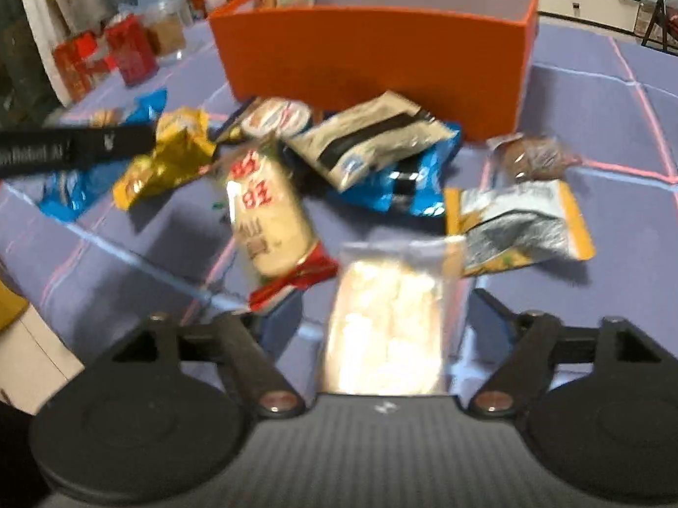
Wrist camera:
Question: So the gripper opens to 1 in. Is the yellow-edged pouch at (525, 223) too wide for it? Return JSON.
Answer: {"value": true}

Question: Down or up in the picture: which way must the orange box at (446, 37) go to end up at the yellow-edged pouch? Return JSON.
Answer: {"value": "down"}

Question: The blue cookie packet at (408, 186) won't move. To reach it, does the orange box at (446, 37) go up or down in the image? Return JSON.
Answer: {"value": "down"}

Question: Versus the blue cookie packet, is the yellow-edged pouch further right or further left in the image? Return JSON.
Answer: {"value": "right"}

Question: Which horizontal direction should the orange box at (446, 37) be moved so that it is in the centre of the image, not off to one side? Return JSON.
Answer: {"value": "left"}

